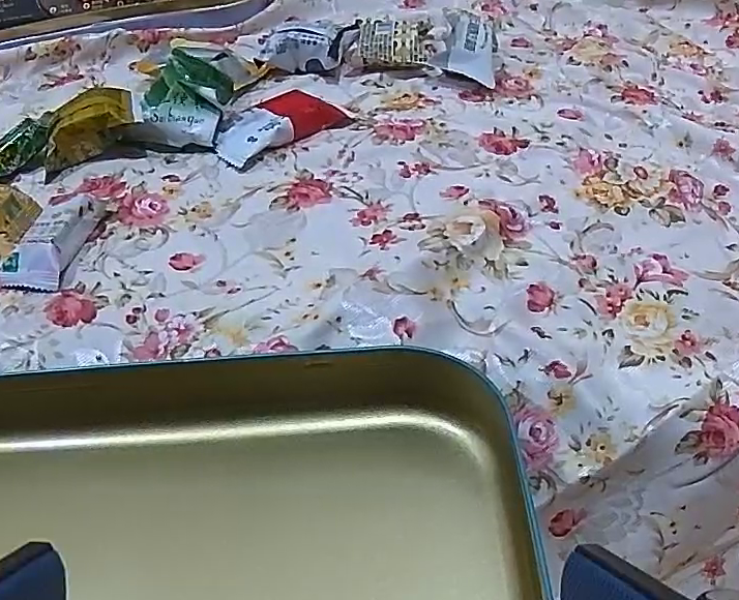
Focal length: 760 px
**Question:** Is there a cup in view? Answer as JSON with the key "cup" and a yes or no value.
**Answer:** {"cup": "no"}

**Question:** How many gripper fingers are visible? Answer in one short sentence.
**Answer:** Two gripper fingers are visible.

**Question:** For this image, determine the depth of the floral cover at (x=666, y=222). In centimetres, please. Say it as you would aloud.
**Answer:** thirty-five centimetres

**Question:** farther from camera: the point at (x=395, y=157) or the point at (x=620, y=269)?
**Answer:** the point at (x=395, y=157)

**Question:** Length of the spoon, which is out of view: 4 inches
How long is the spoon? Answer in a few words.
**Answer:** 4 inches

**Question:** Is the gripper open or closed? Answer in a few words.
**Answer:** It is open.

